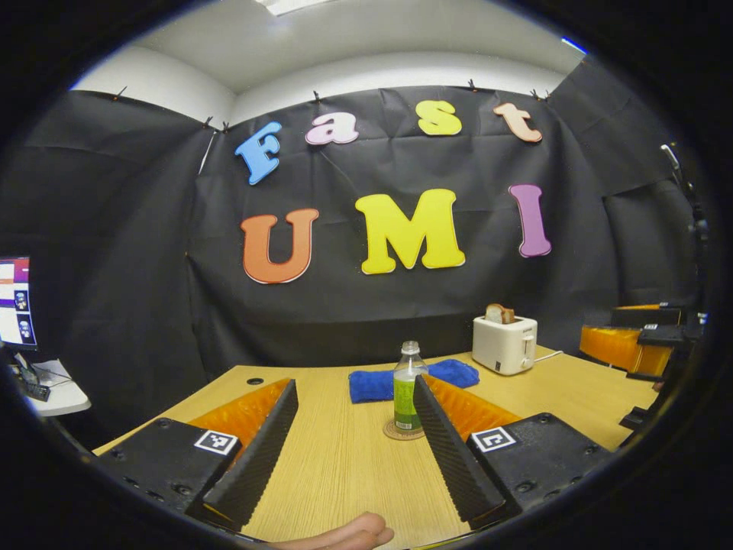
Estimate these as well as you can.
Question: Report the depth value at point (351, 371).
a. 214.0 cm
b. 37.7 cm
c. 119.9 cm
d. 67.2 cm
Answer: d. 67.2 cm

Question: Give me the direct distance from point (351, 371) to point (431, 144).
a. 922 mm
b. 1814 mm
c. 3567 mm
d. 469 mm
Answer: a. 922 mm

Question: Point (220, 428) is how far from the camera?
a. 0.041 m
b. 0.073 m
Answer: b. 0.073 m

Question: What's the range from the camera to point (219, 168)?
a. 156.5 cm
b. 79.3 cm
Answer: b. 79.3 cm

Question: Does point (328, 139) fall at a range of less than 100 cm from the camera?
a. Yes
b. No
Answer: a. Yes

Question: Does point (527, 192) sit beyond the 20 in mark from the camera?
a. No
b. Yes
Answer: b. Yes

